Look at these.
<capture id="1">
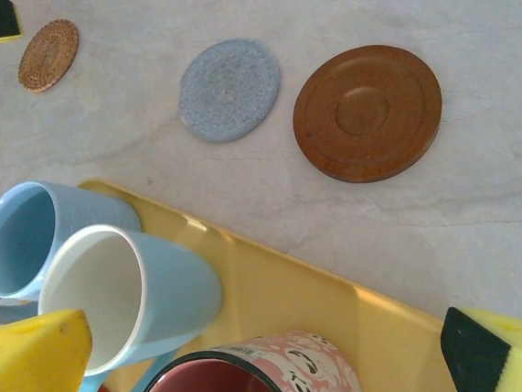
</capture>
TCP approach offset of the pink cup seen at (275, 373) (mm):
29
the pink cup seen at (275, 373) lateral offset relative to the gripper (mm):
right: 4
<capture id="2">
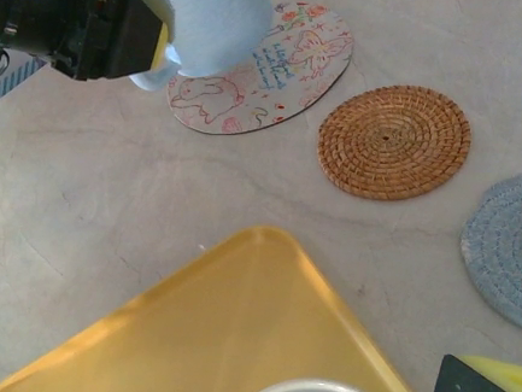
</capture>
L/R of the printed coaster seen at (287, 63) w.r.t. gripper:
right
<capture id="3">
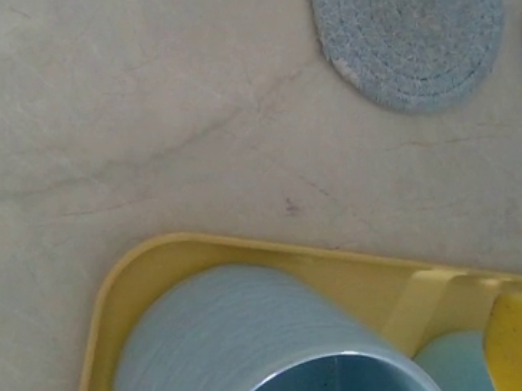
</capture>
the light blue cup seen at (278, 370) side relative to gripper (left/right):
right
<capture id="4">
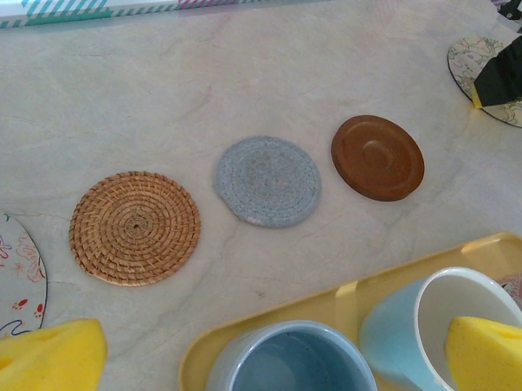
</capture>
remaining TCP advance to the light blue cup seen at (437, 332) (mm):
136
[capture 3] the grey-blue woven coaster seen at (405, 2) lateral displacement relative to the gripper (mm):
right: 98
